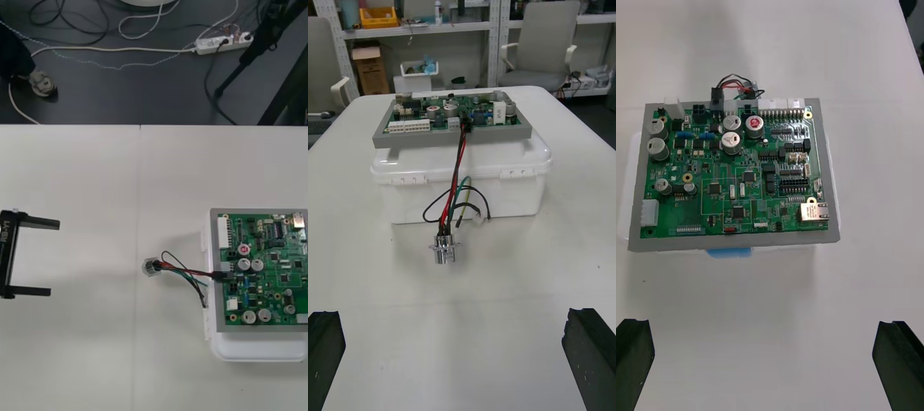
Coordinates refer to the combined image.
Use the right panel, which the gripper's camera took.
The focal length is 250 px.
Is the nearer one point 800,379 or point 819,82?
point 800,379

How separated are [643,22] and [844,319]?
0.68 m

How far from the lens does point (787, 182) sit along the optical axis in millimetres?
238

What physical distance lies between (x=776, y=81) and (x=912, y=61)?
278 millimetres

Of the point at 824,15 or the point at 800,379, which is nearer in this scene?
the point at 800,379

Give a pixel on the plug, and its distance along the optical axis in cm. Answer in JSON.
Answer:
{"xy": [719, 97], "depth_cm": 26.8}

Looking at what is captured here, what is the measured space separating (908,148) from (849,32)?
0.29 m

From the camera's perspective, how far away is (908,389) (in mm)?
77

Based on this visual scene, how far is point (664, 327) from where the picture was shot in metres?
0.34

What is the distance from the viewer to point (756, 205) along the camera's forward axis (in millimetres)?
238

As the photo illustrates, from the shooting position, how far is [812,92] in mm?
465

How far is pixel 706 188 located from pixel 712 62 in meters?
0.36

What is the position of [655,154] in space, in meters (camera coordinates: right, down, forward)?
(-0.106, -0.049, 0.238)

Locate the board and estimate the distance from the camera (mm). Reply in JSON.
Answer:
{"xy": [739, 173], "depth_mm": 248}

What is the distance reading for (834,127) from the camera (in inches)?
17.31

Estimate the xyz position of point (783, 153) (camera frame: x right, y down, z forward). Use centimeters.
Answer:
(1.6, -5.2, 24.8)

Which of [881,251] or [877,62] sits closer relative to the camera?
[881,251]

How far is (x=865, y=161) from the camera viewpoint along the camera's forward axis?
41.9cm

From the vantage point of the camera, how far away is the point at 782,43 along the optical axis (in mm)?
509
